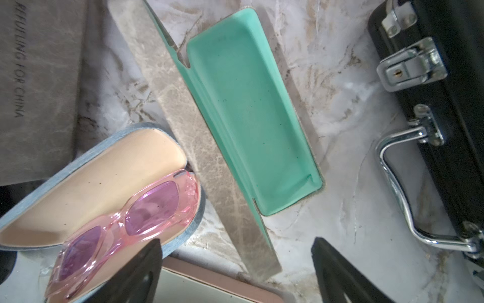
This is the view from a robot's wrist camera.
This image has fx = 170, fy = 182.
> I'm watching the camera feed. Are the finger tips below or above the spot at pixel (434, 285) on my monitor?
Above.
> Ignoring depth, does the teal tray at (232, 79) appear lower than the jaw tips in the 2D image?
No.
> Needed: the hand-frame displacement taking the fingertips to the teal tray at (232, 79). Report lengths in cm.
0.7 cm to the left; 7.3 cm up; 10.5 cm forward.
